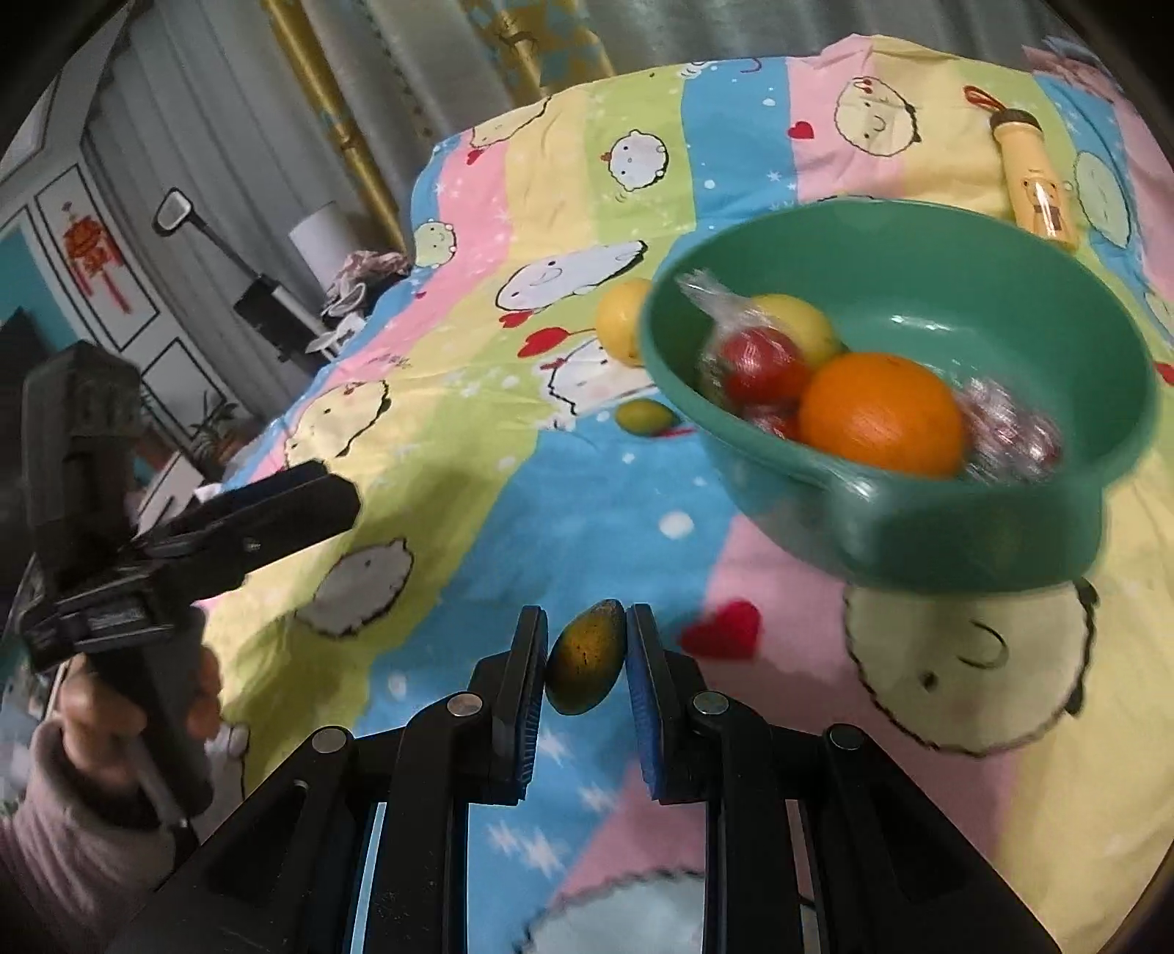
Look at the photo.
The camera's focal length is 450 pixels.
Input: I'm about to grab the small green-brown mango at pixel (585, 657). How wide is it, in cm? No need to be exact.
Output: 2 cm
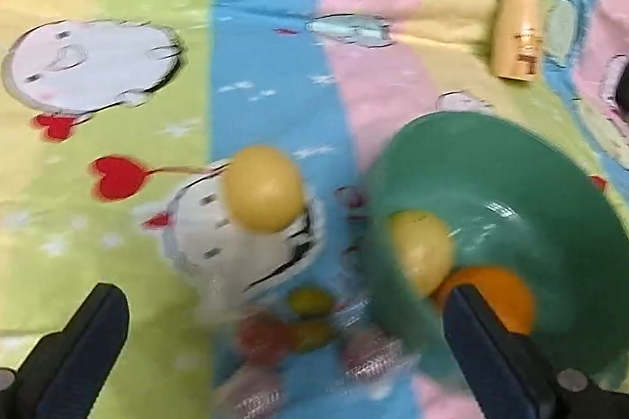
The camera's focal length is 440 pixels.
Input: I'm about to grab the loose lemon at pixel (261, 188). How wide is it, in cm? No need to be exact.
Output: 5 cm
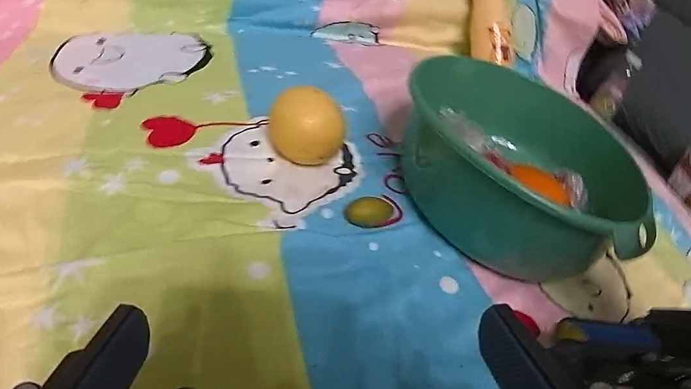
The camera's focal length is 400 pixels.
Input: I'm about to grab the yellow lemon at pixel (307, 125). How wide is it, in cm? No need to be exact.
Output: 5 cm
